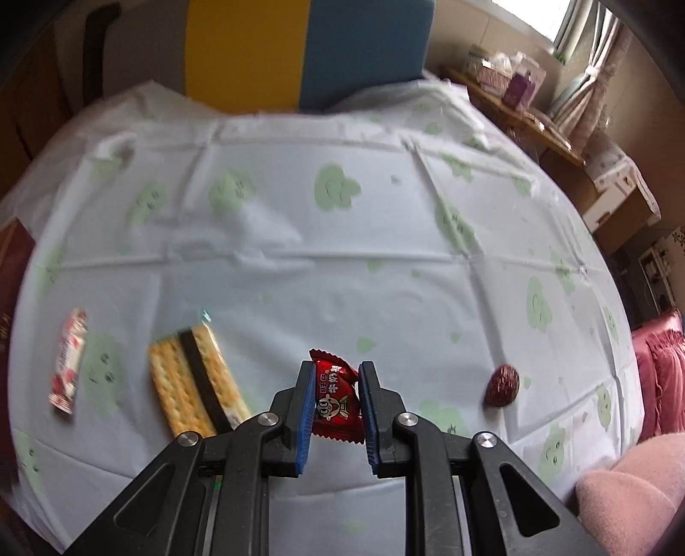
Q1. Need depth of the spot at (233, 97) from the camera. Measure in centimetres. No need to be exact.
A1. Approx. 58 cm

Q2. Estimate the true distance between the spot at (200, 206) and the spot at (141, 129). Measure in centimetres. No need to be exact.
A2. Approx. 35 cm

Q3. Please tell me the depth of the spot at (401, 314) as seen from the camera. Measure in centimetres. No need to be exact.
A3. Approx. 18 cm

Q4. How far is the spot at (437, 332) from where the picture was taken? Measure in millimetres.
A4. Approx. 180 mm

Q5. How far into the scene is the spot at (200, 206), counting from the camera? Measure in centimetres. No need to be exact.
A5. Approx. 20 cm

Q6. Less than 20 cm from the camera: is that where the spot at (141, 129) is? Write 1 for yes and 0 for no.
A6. 0

